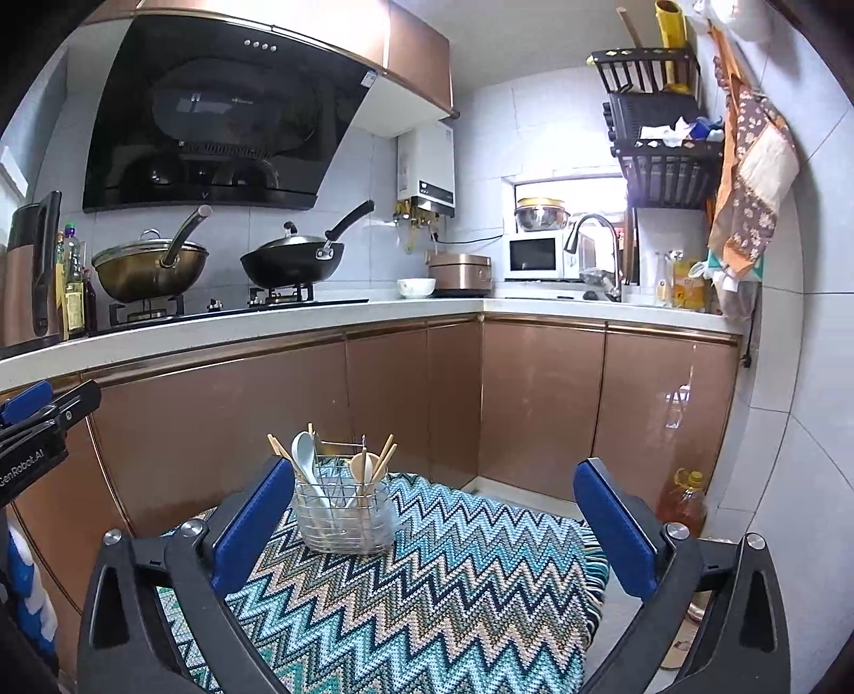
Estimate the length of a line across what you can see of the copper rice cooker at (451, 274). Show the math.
Real span ≈ 31.1 cm
Edges: (428, 274), (491, 274)
Apparent span = 491 − 428 = 63 px
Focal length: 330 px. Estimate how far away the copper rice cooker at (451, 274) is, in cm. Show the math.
Depth = focal length × real span ÷ apparent span = 330 × 31.1 ÷ 63 = 162.9 cm
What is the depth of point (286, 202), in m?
1.022
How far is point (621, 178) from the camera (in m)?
1.224
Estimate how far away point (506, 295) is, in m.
1.661
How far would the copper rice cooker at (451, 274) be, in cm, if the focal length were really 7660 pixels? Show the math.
Depth = focal length × real span ÷ apparent span = 7660 × 31.1 ÷ 63 = 3781.4 cm
